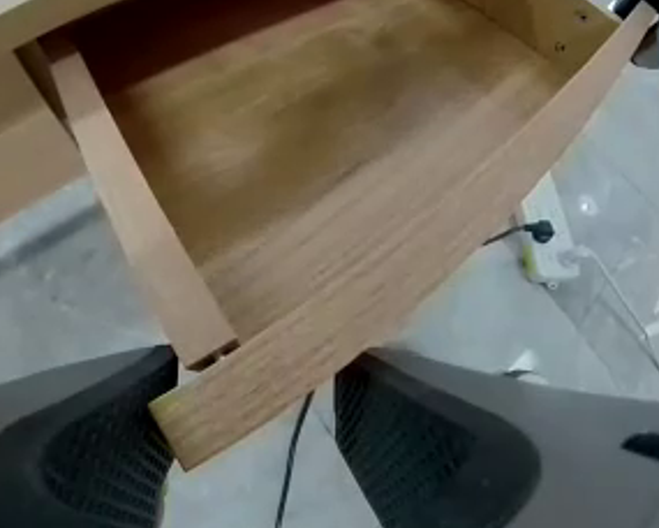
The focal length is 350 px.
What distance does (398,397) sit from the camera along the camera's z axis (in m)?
0.079

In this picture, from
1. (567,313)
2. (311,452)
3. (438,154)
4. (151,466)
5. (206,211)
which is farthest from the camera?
(567,313)

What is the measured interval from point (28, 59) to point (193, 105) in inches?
3.49

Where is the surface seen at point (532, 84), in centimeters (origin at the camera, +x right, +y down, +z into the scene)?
(12.9, -10.0, 18.4)

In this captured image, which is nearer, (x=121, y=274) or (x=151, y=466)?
(x=151, y=466)

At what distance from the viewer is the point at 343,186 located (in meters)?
0.148

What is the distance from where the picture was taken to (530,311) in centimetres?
55.4

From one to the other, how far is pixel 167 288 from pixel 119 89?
0.392 ft

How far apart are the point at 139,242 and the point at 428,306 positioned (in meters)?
0.490

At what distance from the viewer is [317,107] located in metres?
0.154

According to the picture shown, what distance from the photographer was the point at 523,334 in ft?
1.772

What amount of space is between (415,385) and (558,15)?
0.233 metres

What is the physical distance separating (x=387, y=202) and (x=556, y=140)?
2.93 inches

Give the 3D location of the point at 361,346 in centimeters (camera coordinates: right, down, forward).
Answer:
(0.9, 2.2, 9.5)

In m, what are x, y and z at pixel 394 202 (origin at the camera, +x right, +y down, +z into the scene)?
(0.028, -0.026, 0.150)

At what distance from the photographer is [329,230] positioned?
0.143 metres

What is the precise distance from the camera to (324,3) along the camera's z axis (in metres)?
0.182

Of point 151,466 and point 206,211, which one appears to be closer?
point 151,466

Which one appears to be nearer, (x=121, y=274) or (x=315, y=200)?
(x=315, y=200)

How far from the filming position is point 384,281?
101 mm

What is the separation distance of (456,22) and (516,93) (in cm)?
6.7

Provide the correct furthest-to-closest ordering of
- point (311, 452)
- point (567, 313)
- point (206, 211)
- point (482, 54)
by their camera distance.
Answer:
point (567, 313) > point (311, 452) > point (482, 54) > point (206, 211)

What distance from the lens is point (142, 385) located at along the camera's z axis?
0.074 m
